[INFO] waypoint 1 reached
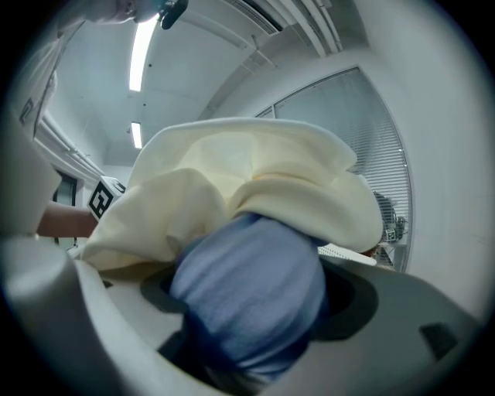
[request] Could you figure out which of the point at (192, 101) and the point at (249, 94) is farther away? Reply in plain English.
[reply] It's the point at (192, 101).
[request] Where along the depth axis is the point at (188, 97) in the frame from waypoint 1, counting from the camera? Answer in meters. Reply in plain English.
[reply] It's about 1.83 m away.
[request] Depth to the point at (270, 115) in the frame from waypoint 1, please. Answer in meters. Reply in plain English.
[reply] I'd estimate 1.28 m.
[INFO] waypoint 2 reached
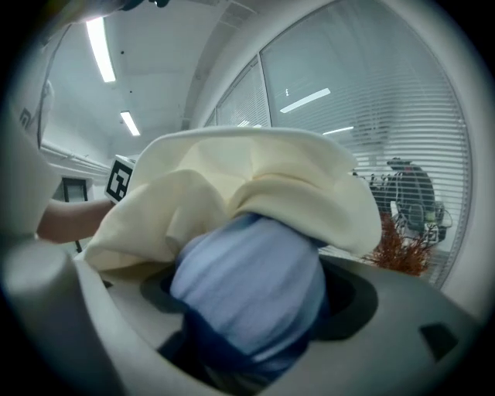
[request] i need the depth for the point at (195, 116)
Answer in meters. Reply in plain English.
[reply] Estimated at 2.49 m.
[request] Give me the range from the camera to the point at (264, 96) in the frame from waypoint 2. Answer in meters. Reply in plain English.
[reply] About 0.77 m.
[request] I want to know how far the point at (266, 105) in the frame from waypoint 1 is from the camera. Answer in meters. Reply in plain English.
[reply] Maybe 1.33 m.
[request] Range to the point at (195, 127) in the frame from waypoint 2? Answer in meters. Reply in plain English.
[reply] Somewhere near 2.49 m.
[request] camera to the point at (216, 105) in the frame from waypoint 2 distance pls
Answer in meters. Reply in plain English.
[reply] I'd estimate 1.50 m.
